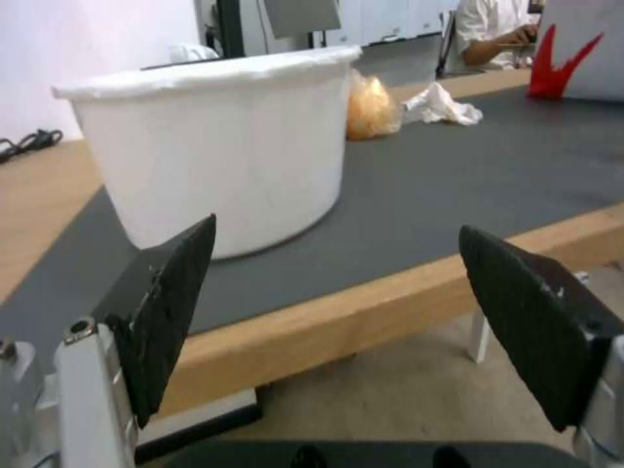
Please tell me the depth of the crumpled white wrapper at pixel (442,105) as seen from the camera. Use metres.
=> 0.468 m
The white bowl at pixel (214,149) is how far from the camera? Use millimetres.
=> 184 mm
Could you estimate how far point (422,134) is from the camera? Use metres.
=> 0.428 m
